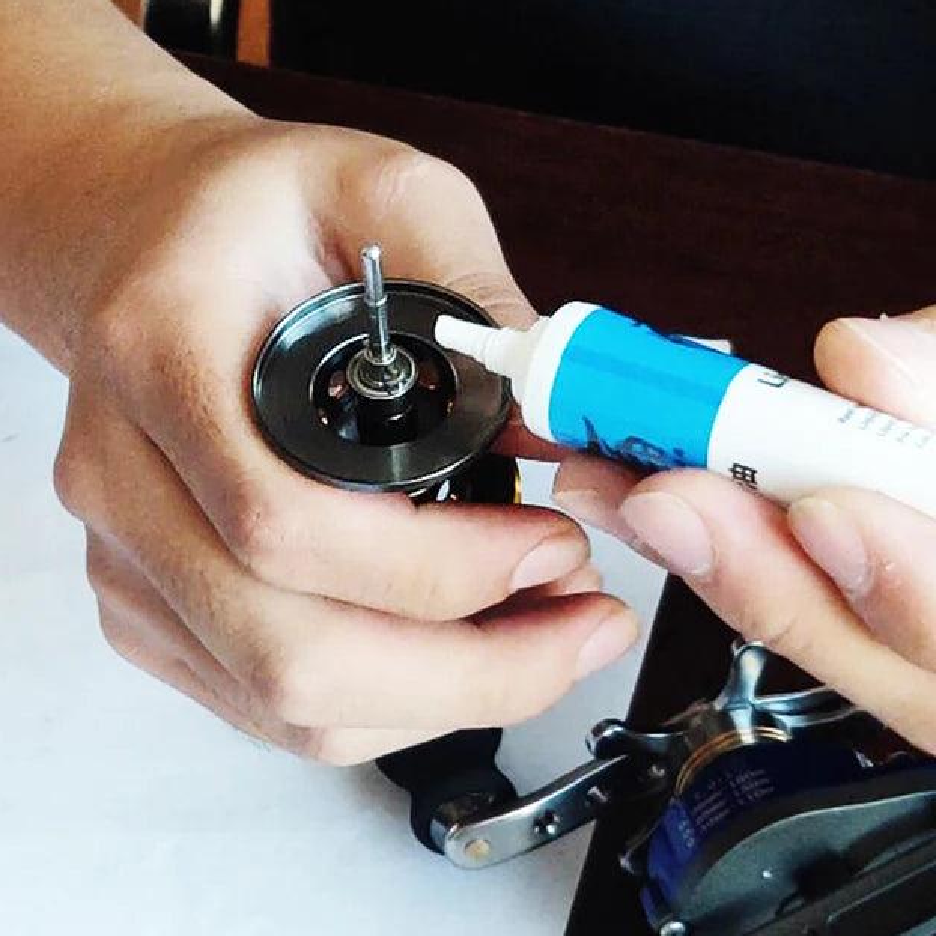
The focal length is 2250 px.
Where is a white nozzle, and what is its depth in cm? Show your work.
Location: (488, 345)
Edges: (435, 328), (530, 357)
Size in the image = √((530 - 435)² + (357 - 328)²) = 99 px
Physical size ≈ 1.3 cm
Distance = focal length × physical size / size in the image = 2250 × 1.3 / 99 = 29.5 cm
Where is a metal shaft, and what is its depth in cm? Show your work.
Location: (376, 309)
Edges: (369, 246), (382, 366)
Size in the image = √((382 - 369)² + (366 - 246)²) = 121 px
Physical size ≈ 1.6 cm
Distance = focal length × physical size / size in the image = 2250 × 1.6 / 121 = 29.8 cm
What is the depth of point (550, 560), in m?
0.31
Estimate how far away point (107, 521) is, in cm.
32.6
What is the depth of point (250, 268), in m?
0.32
